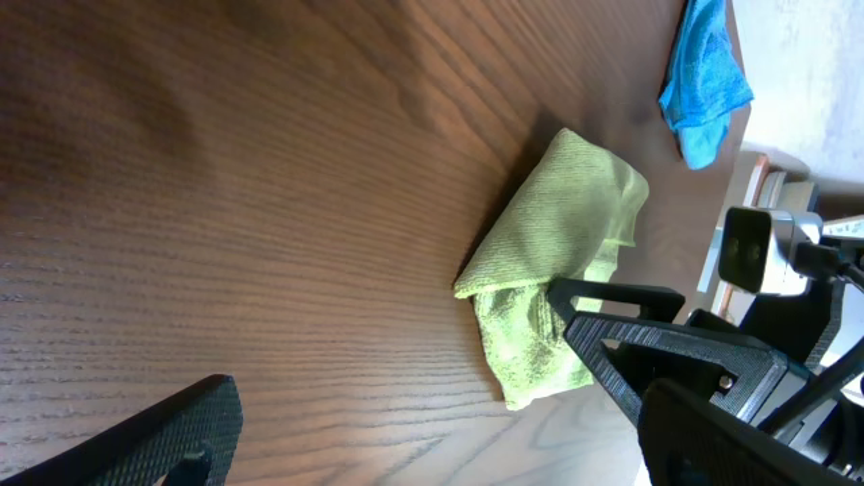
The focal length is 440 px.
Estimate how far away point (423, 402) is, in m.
0.276
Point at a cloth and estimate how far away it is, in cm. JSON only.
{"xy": [562, 228], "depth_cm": 28.1}
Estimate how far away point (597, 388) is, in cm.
54.0
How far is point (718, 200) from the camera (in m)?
0.832
